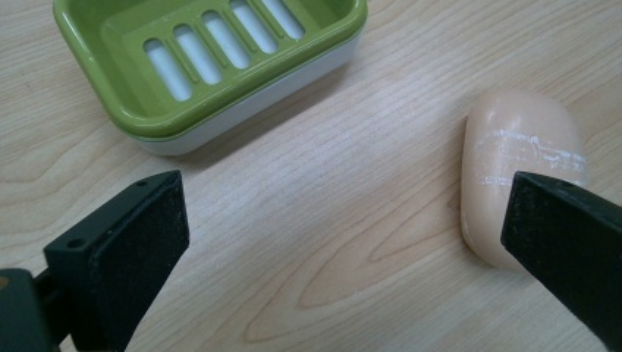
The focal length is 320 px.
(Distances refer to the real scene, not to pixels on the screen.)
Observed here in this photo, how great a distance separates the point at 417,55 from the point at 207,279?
168 millimetres

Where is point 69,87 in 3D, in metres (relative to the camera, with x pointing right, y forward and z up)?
(-0.129, 0.169, 0.048)

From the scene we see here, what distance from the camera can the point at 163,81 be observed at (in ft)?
0.544

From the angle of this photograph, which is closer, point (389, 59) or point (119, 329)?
point (119, 329)

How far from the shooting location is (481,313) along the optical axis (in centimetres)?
15.2

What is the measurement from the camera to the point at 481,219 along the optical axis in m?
0.142

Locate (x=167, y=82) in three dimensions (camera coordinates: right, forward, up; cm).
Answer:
(-7.5, 16.6, 4.9)

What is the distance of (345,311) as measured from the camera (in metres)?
0.148

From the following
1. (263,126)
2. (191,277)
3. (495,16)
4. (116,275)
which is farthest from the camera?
(495,16)

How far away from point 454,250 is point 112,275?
0.485ft

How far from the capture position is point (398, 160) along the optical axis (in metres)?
0.169

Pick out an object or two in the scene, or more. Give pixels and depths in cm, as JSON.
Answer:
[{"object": "soap", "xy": [512, 147], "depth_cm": 14.8}]

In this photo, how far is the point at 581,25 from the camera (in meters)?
0.200

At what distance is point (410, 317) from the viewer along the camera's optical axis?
149 mm

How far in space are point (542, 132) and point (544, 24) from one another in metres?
0.097

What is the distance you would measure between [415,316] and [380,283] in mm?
22

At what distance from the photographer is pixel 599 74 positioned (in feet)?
0.629

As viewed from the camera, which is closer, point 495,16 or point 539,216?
point 539,216
